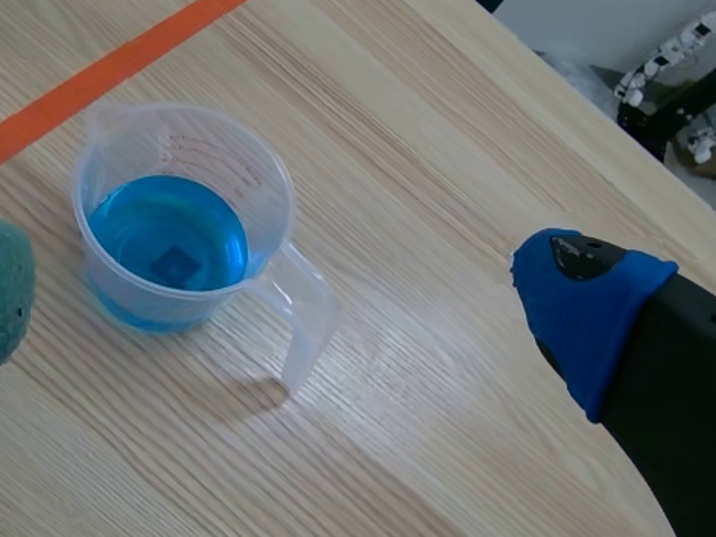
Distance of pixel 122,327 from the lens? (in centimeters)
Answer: 29.9
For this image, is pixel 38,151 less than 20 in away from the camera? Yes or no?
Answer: yes
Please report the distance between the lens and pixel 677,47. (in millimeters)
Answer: 1510
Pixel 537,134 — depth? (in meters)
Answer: 0.494
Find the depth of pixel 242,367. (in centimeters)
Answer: 31.8
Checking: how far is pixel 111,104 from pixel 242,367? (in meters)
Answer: 0.173
